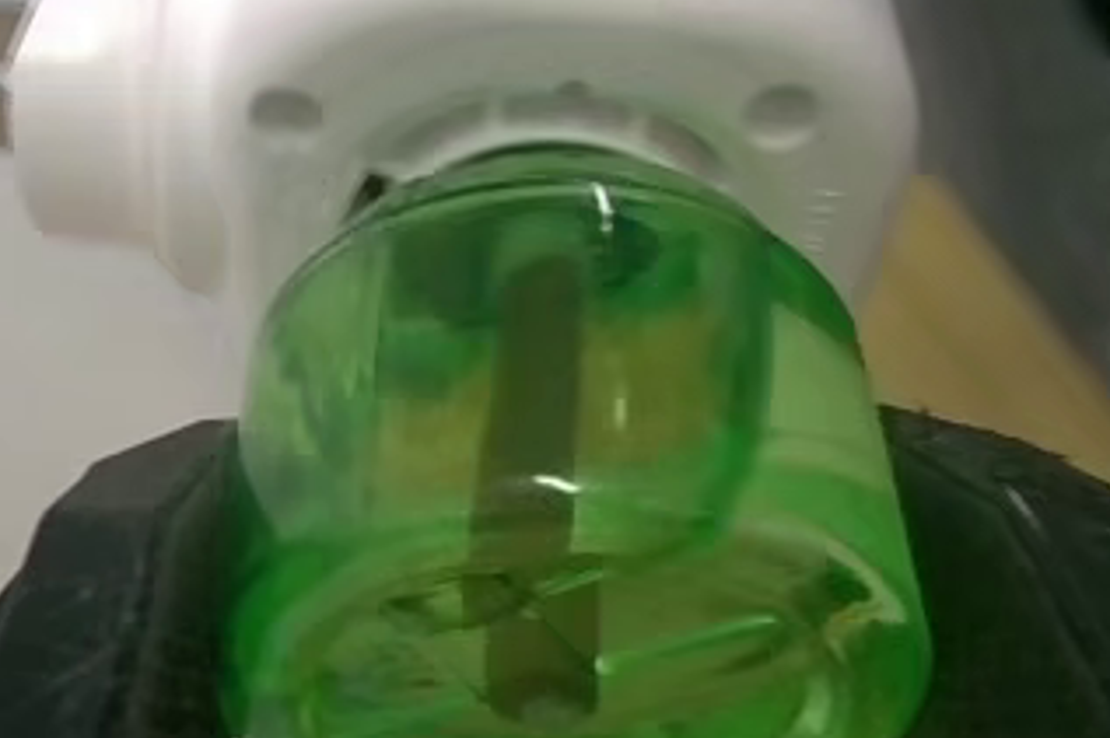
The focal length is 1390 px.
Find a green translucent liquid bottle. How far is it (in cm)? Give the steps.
Location: (579, 589)
Edge pixels: (243, 496), (894, 496)
Size in the image = 894 - 243 = 651 px
True size ≈ 3.8 cm
Depth = focal length · true size / size in the image = 1390 · 3.8 / 651 = 8.1 cm
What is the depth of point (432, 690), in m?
0.08
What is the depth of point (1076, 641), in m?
0.07
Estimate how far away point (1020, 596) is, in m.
0.07
